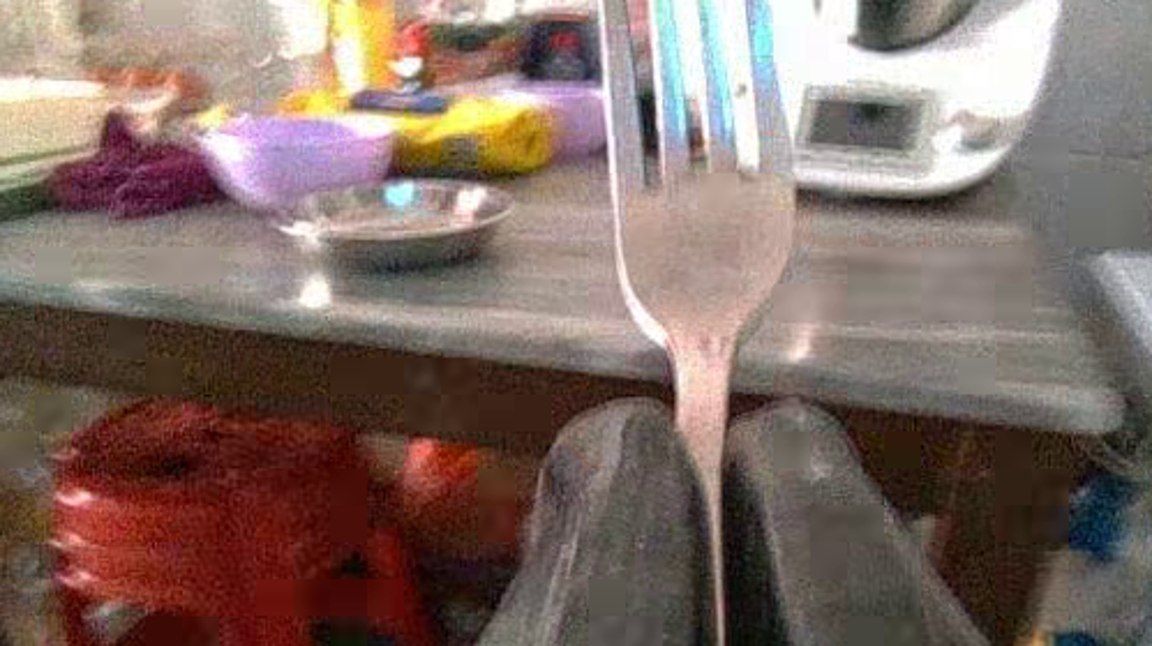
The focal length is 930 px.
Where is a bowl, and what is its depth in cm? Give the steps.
Location: (268, 160)
Edges: (208, 163), (386, 163)
Span in pixels = 386 − 208 = 178 px
Physical span ≈ 13.6 cm
Depth = focal length × physical span / span in pixels = 930 × 13.6 / 178 = 71.1 cm
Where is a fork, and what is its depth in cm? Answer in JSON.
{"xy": [705, 234], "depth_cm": 11.7}
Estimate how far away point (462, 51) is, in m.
1.002
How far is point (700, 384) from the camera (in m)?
0.108
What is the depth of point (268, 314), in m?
0.549
